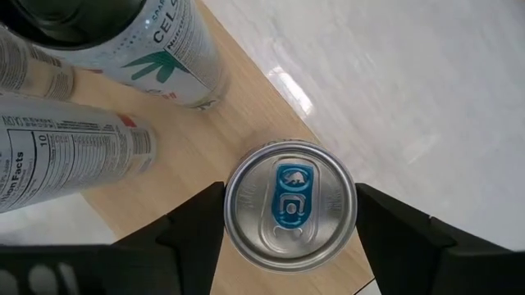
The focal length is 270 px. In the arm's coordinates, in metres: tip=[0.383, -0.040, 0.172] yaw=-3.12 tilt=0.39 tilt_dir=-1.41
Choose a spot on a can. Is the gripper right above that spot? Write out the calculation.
Can: pixel (290, 201)
Where the gripper would land: (291, 194)
Error right in the picture ≈ 0.000 m
Error up in the picture ≈ -0.001 m
Picture right, in the arm's axes = (cos(yaw), sin(yaw)) = (cos(-3.12), sin(-3.12)) = (-1.000, -0.022)
Picture up, in the arm's axes = (-sin(yaw), cos(yaw)) = (0.022, -1.000)
Move = error right × picture right + error up × picture up = 0.000 × (-1.000, -0.022) + (-0.001) × (0.022, -1.000) = (0.000, 0.001) m
New position = tip + move = (0.383, -0.040) + (0.000, 0.001) = (0.383, -0.039) m
Distance to move = √(0.000² + 0.001²) = 0.001 m
Lined up (within 0.02 m)? 0.001 < 0.02, so yes
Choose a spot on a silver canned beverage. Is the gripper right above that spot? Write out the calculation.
Silver canned beverage: pixel (137, 40)
Where the gripper would land: (291, 194)
Error right in the picture ≈ -0.052 m
Error up in the picture ≈ 0.054 m
Picture right, in the arm's axes = (cos(yaw), sin(yaw)) = (cos(-3.12), sin(-3.12)) = (-1.000, -0.022)
Picture up, in the arm's axes = (-sin(yaw), cos(yaw)) = (0.022, -1.000)
Move = error right × picture right + error up × picture up = -0.052 × (-1.000, -0.022) + 0.054 × (0.022, -1.000) = (0.053, -0.053) m
New position = tip + move = (0.383, -0.040) + (0.053, -0.053) = (0.436, -0.093) m
Distance to move = √(0.053² + (-0.053)²) = 0.075 m
Lined up (within 0.02 m)? 0.075 ≥ 0.02, so no
